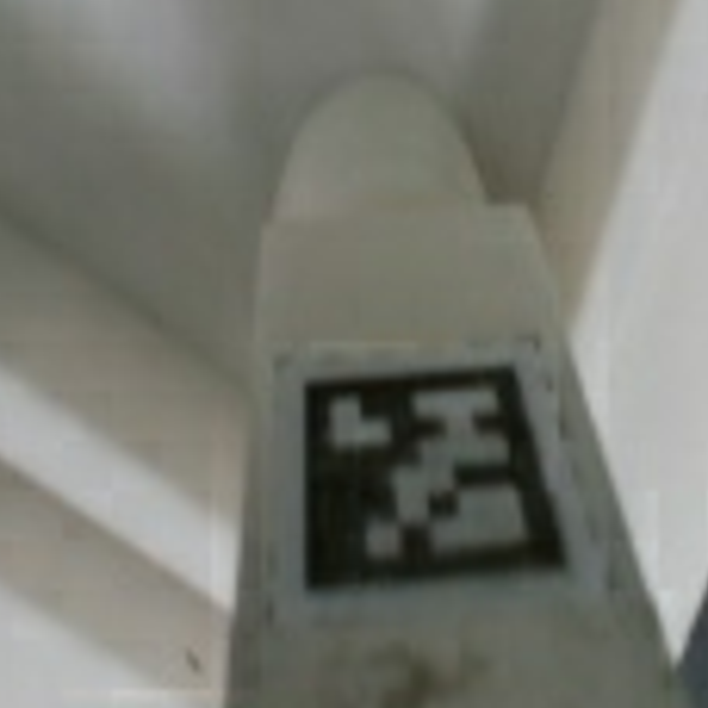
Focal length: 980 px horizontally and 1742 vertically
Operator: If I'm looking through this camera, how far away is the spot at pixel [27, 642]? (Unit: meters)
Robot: Approx. 0.131 m
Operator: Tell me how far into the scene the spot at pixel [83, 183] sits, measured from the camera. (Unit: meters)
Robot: Approx. 0.147 m
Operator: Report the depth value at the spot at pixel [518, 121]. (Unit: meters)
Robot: Approx. 0.147 m
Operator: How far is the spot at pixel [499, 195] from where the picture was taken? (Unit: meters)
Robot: Approx. 0.149 m
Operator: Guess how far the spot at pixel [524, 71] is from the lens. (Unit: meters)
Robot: Approx. 0.145 m
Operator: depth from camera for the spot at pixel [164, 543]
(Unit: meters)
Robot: Approx. 0.129 m
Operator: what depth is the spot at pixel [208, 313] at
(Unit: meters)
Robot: Approx. 0.151 m
